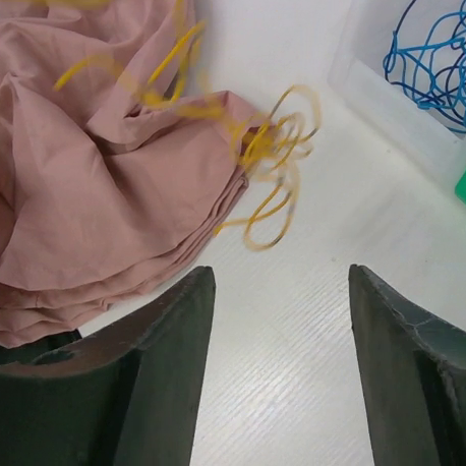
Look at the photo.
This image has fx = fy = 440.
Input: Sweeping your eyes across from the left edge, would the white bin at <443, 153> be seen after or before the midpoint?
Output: after
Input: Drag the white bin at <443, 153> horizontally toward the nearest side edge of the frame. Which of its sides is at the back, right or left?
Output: left
